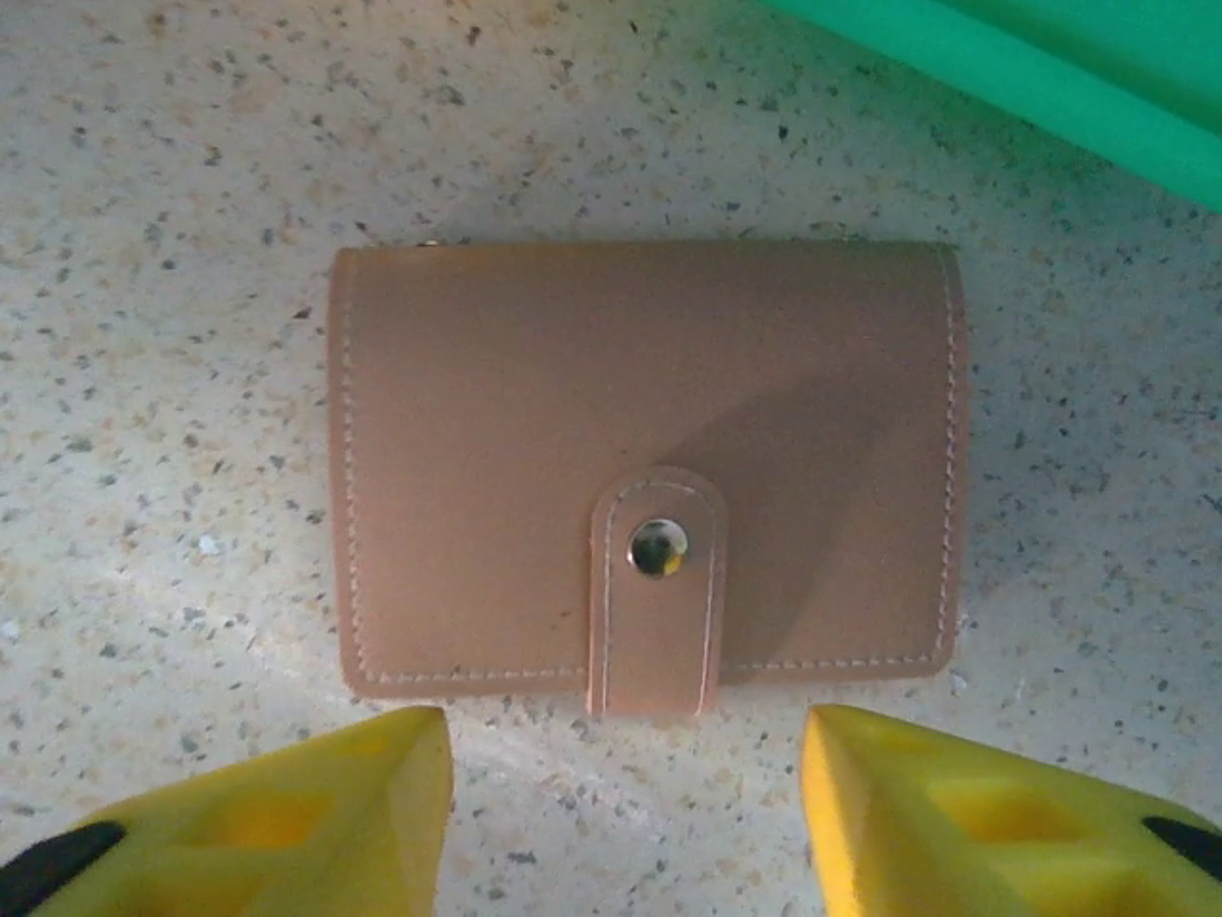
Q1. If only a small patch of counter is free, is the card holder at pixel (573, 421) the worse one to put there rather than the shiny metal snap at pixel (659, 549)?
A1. Yes

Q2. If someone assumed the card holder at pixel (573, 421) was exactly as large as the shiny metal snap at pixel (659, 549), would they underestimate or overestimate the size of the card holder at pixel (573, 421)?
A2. Underestimate

